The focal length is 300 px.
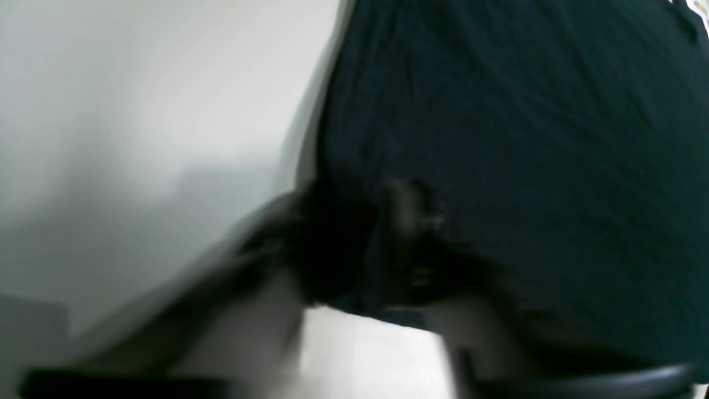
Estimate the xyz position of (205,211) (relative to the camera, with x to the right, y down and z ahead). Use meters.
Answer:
(-0.052, 0.003, 0.101)

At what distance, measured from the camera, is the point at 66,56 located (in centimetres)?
9.4

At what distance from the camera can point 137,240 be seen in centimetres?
9.4

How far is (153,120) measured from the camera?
0.099m

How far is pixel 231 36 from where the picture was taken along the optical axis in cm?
11.1

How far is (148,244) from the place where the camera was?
9.4 cm

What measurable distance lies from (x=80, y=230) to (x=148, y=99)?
1.81 inches

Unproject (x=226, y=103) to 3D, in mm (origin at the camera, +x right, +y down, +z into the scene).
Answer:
(-48, -36, 108)

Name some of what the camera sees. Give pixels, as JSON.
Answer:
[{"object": "T-shirt", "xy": [526, 138]}]

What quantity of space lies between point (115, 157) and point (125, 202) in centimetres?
1.5

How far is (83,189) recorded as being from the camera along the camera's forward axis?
9.1cm

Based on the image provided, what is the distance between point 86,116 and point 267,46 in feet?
0.212

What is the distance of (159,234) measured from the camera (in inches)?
3.76

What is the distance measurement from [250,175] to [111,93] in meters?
0.050

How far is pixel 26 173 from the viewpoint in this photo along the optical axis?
8.7cm
